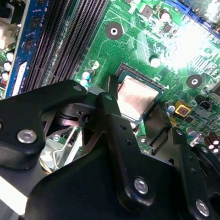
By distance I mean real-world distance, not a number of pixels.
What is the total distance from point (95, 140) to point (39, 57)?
0.08 meters

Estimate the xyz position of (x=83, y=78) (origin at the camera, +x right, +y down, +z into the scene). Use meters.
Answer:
(-0.021, -0.025, 0.145)

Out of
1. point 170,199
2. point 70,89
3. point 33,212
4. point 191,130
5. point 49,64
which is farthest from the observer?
point 191,130

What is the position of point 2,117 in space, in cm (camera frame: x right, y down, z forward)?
(-4.0, 0.3, 6.9)

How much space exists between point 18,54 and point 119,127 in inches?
3.10

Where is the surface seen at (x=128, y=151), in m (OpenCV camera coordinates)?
(0.008, 0.018, 0.076)

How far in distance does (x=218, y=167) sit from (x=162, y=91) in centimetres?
6.9

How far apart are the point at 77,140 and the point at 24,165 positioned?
10.8 cm

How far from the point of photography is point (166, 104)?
0.16 meters

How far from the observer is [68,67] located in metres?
0.14

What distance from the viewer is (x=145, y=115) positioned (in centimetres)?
15.5

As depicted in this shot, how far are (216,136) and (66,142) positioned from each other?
142mm

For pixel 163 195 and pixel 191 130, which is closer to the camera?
pixel 163 195

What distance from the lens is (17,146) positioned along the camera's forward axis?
2.44 inches

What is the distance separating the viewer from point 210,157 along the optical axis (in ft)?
0.36

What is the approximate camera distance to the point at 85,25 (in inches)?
4.96

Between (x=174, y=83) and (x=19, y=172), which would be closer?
(x=19, y=172)

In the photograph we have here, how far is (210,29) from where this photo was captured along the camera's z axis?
11.6 centimetres

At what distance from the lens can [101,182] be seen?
0.07 metres

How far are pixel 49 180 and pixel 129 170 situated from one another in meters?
0.03

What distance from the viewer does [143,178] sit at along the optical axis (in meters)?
0.07

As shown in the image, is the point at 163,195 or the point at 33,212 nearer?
the point at 33,212

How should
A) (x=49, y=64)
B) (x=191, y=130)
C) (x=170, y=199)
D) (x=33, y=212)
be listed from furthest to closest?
(x=191, y=130) > (x=49, y=64) > (x=170, y=199) > (x=33, y=212)
